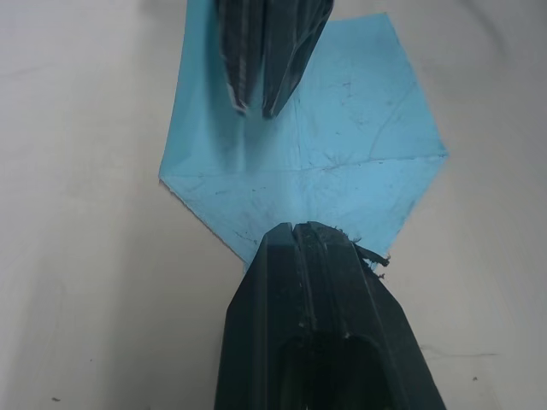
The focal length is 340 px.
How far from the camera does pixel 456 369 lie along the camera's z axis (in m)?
0.093

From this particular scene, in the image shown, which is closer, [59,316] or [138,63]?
[59,316]

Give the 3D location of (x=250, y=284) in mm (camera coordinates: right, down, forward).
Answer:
(-5, 16, 67)

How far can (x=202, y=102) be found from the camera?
0.404 ft

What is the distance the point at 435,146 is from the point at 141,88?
0.117 m

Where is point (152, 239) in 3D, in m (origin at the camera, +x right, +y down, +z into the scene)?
(-0.040, 0.012, 0.110)

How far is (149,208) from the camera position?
11.5 centimetres

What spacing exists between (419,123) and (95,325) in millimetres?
128

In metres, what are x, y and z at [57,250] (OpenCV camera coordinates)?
(-0.074, 0.016, 0.114)

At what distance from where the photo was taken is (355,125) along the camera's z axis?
0.395 ft

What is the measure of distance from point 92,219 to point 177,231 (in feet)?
0.108

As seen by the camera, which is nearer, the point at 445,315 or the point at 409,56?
the point at 445,315

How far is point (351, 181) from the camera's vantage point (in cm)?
10.7

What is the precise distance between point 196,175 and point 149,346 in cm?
5.4

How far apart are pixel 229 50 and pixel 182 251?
6.2 centimetres

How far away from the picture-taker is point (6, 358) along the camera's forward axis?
0.100 m

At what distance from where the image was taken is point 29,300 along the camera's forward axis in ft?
0.352

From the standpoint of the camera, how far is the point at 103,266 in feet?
0.360

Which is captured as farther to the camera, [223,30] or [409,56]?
[409,56]

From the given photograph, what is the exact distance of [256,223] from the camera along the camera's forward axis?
10.1 centimetres

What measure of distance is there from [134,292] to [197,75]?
81 millimetres
